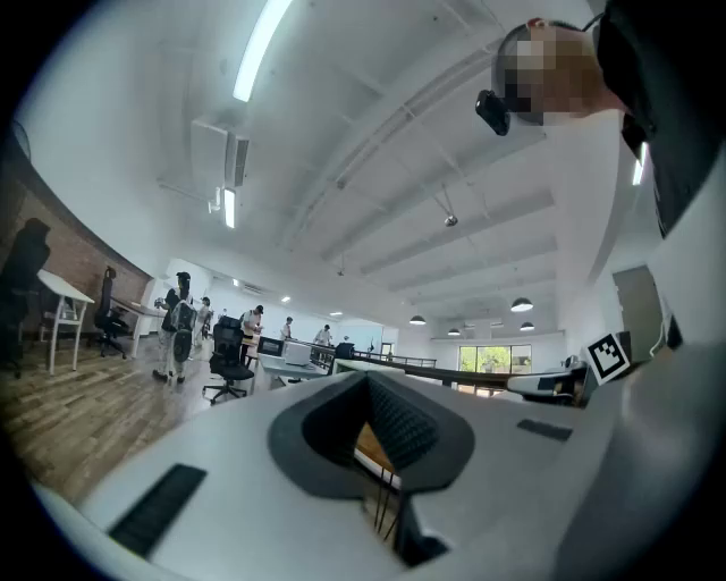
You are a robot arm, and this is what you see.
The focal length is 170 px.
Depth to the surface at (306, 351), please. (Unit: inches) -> ~78.4 in
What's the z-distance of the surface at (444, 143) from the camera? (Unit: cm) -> ~175.6 cm
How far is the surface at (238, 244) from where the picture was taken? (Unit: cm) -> ~366.2 cm
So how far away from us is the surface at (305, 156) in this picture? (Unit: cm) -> ~203.6 cm
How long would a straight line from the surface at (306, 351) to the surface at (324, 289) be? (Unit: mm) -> ~3080 mm
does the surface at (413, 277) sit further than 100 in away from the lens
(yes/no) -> Yes
